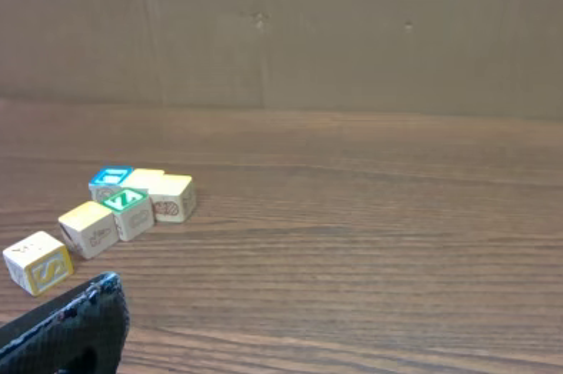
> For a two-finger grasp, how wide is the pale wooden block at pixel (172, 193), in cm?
3.6
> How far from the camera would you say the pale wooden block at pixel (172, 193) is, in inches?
15.9
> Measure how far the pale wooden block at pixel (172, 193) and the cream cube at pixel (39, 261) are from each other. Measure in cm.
10.8
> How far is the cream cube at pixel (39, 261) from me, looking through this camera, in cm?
33.0
